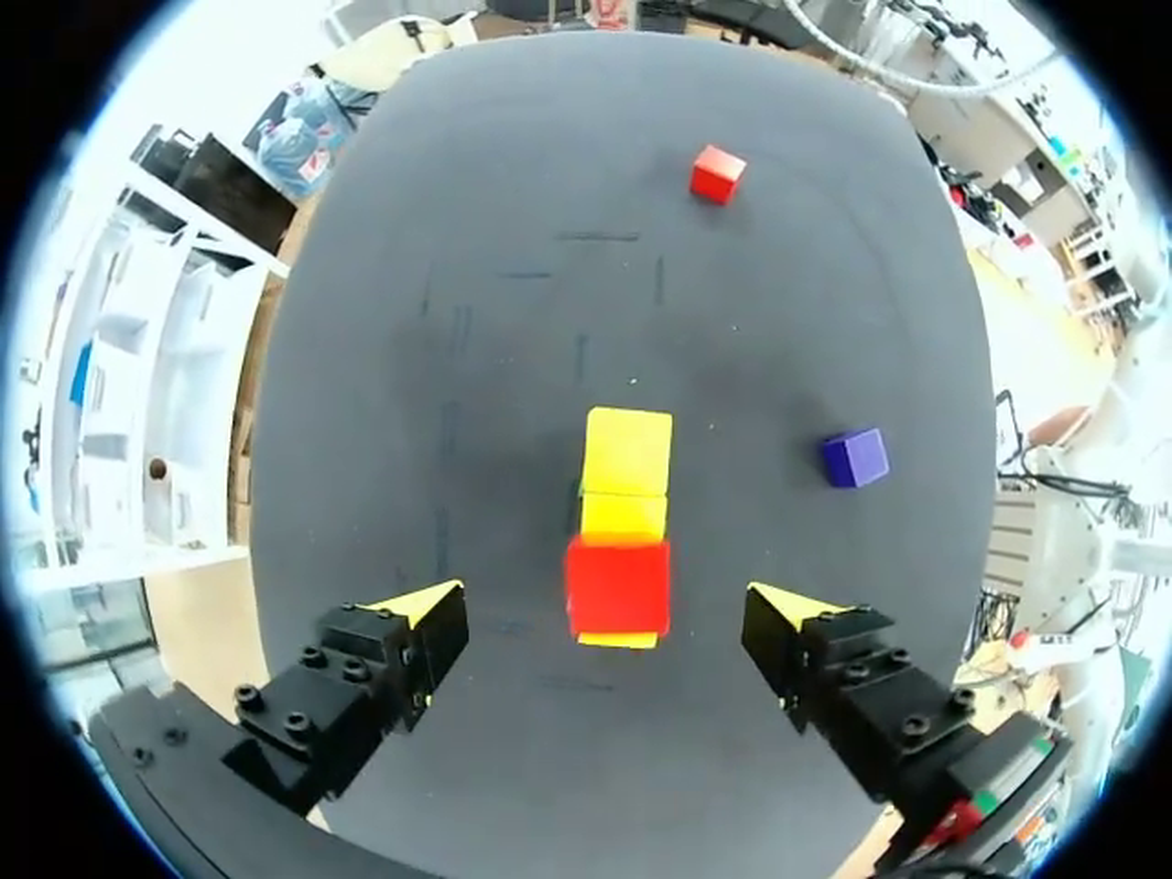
Suppose a leash fixed at the camera lets a toy go as far as the yellow cube @ 629,440 at most. Could the toy get to the red cube @ 718,173? Return JSON.
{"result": "no"}
Counting the purple cube @ 856,456 and the yellow cube @ 629,440, how many lie further right in the image than the yellow cube @ 629,440: one or none? Return JSON.
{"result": "one"}
In a photo editor, should I drag the yellow cube @ 629,440 left or right to bring it horizontally closer to the purple cube @ 856,456? Return JSON.
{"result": "right"}
If the items were numbered upward starting from the bottom of the picture, which of the purple cube @ 856,456 or the red cube @ 718,173 gets the larger number? Return JSON.
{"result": "the red cube"}
